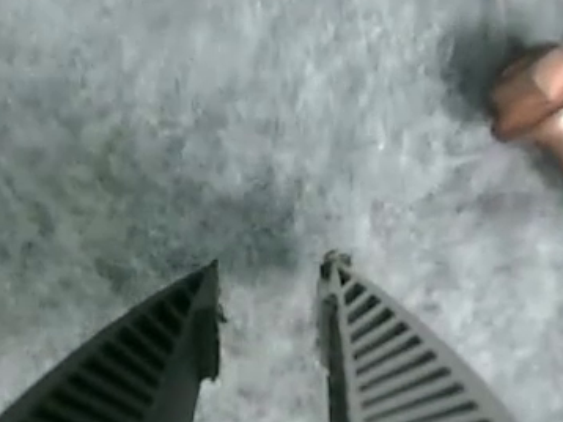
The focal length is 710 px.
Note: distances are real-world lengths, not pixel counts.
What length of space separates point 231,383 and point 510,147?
0.226 ft

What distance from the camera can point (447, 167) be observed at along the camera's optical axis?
13.2 centimetres

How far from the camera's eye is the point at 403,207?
0.437 ft

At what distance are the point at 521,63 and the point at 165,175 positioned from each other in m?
0.07

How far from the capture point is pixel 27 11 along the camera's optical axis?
0.13 meters

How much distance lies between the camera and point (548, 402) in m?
0.14

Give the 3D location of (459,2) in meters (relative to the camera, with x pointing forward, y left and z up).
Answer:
(0.128, -0.032, 0.037)

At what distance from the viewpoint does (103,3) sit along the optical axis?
13.0cm

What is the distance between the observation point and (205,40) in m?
0.13

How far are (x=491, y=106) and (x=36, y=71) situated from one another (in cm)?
8.5

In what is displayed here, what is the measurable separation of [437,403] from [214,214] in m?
0.06

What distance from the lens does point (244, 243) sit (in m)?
0.14

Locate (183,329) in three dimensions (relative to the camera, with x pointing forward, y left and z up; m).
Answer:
(0.111, 0.015, -0.019)

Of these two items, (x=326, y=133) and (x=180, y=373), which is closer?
(x=180, y=373)

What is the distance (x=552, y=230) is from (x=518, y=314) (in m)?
0.02

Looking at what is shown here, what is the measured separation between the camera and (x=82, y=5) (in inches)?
5.13

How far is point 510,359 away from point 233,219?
5.8 cm

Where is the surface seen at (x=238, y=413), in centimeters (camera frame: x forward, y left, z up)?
(14.0, 0.9, -4.0)

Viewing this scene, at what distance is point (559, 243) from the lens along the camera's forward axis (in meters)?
0.13

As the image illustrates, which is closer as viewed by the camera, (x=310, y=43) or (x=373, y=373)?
(x=373, y=373)
